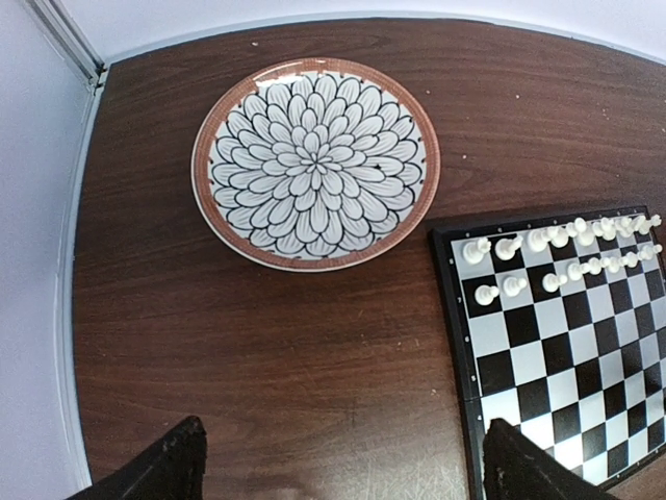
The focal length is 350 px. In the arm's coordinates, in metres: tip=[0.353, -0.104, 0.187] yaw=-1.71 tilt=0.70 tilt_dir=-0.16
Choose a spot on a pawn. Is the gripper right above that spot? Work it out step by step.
Pawn: at (484, 296)
Going straight down, the gripper lands at: (341, 390)
Gap right in the picture ≈ 0.110 m
Gap up in the picture ≈ 0.070 m
Picture right, in the arm's axes = (cos(yaw), sin(yaw)) = (cos(-1.71), sin(-1.71)) = (-0.139, -0.990)
Picture up, in the arm's axes = (-sin(yaw), cos(yaw)) = (0.990, -0.139)
Move = gap right × picture right + gap up × picture up = 0.110 × (-0.139, -0.990) + 0.070 × (0.990, -0.139) = (0.054, -0.119) m
Goal = tip + move = (0.353, -0.104) + (0.054, -0.119) = (0.407, -0.223) m
Distance to move = √(0.054² + (-0.119)²) = 0.131 m
Lined up (within 0.02 m)? 0.131 ≥ 0.02, so no
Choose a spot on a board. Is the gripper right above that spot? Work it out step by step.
Board: at (565, 364)
Going straight down, the gripper lands at: (341, 390)
Gap right in the picture ≈ 0.194 m
Gap up in the picture ≈ 0.010 m
Picture right, in the arm's axes = (cos(yaw), sin(yaw)) = (cos(-1.71), sin(-1.71)) = (-0.139, -0.990)
Picture up, in the arm's axes = (-sin(yaw), cos(yaw)) = (0.990, -0.139)
Move = gap right × picture right + gap up × picture up = 0.194 × (-0.139, -0.990) + 0.010 × (0.990, -0.139) = (-0.017, -0.193) m
Goal = tip + move = (0.353, -0.104) + (-0.017, -0.193) = (0.336, -0.297) m
Distance to move = √((-0.017)² + (-0.193)²) = 0.194 m
Lined up (within 0.02 m)? 0.194 ≥ 0.02, so no
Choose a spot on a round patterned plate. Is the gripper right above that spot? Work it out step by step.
Round patterned plate: at (315, 158)
Going straight down, the gripper lands at: (341, 390)
Gap right in the picture ≈ -0.023 m
Gap up in the picture ≈ 0.194 m
Picture right, in the arm's axes = (cos(yaw), sin(yaw)) = (cos(-1.71), sin(-1.71)) = (-0.139, -0.990)
Picture up, in the arm's axes = (-sin(yaw), cos(yaw)) = (0.990, -0.139)
Move = gap right × picture right + gap up × picture up = -0.023 × (-0.139, -0.990) + 0.194 × (0.990, -0.139) = (0.195, -0.004) m
Goal = tip + move = (0.353, -0.104) + (0.195, -0.004) = (0.548, -0.108) m
Distance to move = √(0.195² + (-0.004)²) = 0.195 m
Lined up (within 0.02 m)? 0.195 ≥ 0.02, so no
